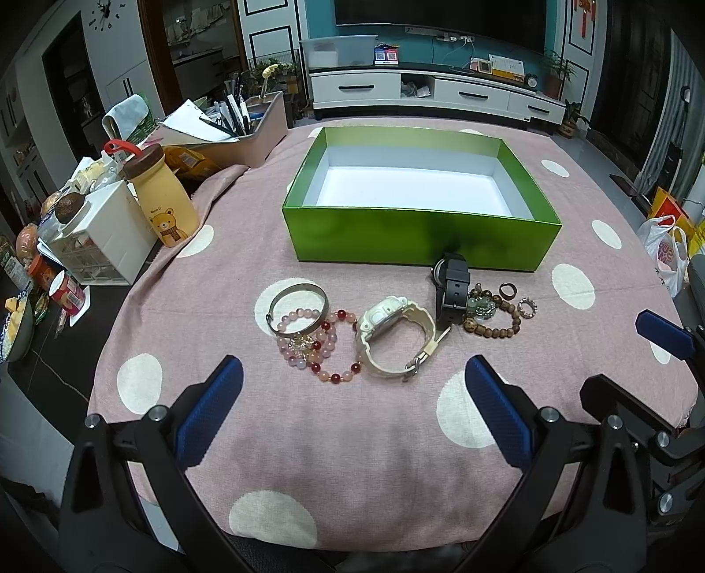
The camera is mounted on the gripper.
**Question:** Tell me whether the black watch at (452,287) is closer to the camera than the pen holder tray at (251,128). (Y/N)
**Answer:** Y

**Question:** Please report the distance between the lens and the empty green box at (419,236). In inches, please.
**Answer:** 9.6 in, roughly.

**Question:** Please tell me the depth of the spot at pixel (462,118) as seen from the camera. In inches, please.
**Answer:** Looks like 64.8 in.

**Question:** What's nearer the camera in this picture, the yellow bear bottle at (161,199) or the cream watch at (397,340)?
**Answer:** The cream watch is nearer the lens.

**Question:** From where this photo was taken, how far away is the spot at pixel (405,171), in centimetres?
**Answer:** Roughly 38.9 cm.

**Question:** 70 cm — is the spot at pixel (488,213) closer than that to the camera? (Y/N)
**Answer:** Y

